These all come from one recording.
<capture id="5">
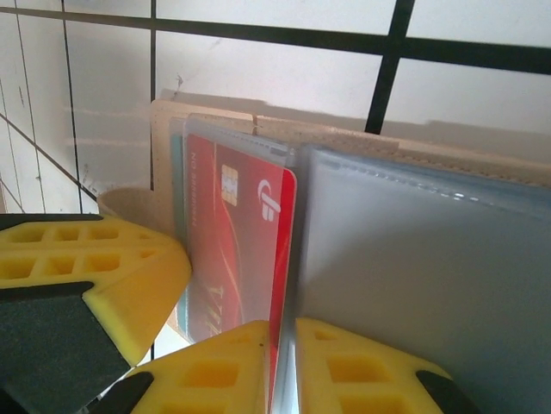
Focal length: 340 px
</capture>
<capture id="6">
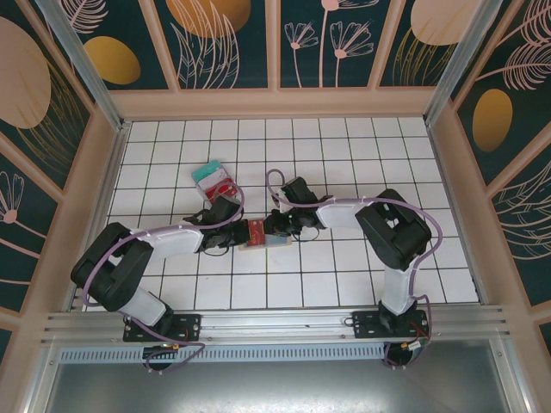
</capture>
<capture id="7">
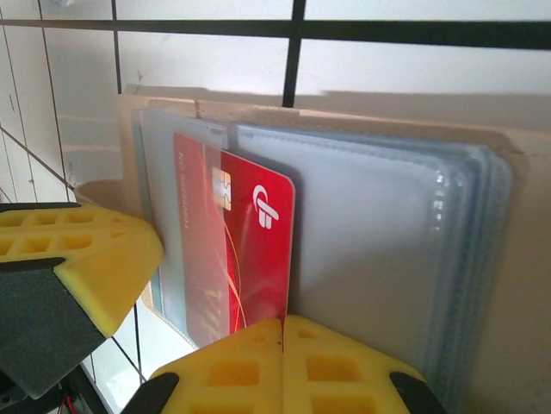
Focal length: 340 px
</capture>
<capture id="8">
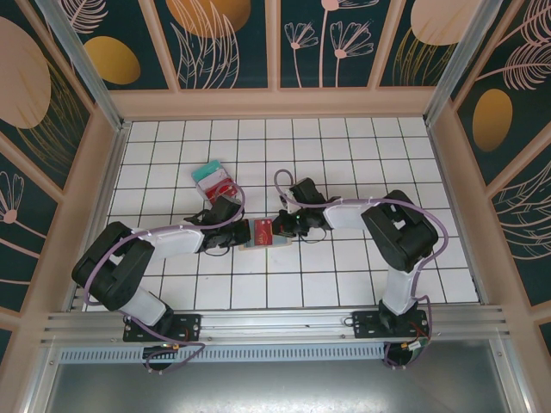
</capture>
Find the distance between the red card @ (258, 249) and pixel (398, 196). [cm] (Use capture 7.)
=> 4.0
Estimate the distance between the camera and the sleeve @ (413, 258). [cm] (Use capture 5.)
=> 6.7
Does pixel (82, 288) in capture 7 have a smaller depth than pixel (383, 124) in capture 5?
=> No.
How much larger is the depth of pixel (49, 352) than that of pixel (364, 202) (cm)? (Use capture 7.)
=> 4.8
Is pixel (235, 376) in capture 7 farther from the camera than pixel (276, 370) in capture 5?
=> No.
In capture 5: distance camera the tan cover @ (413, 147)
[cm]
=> 6.9
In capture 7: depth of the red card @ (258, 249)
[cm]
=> 8.8
